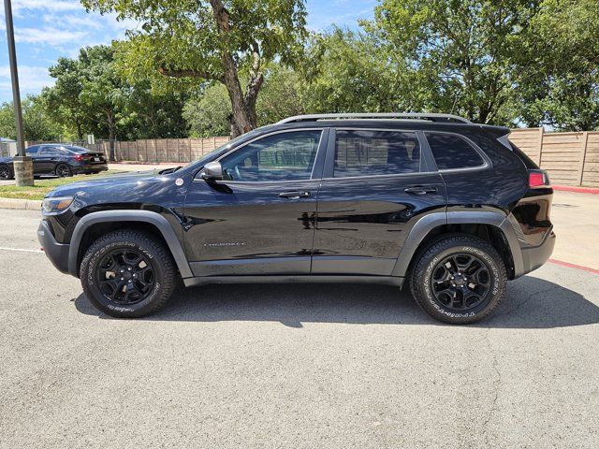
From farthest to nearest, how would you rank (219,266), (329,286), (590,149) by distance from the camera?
(590,149)
(329,286)
(219,266)

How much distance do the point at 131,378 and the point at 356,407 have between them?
1.52 m

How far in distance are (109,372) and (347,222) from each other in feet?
7.14

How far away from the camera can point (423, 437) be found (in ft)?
7.81

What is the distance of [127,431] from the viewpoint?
2.41 m

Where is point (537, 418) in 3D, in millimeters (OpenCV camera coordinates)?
(1401, 1143, 2553)

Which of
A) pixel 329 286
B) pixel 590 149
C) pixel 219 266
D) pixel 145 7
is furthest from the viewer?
pixel 590 149

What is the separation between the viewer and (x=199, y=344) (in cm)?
345

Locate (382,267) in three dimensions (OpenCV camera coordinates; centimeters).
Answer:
(74, 38, 388)

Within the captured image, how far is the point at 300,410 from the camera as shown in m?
2.62

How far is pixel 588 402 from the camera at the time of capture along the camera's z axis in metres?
2.72

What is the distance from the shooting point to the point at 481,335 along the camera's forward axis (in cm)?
368

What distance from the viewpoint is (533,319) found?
13.2ft

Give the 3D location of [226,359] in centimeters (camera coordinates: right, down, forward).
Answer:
(-54, 100, 321)

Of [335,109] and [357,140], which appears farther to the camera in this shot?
[335,109]

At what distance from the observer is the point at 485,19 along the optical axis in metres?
20.2

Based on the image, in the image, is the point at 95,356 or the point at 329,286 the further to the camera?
the point at 329,286

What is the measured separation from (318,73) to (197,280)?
1302 cm

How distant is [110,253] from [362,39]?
2702 cm

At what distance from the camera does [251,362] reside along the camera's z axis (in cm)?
318

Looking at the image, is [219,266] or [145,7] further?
[145,7]

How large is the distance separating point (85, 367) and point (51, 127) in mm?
83972

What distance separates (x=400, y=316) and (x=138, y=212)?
2.55 meters
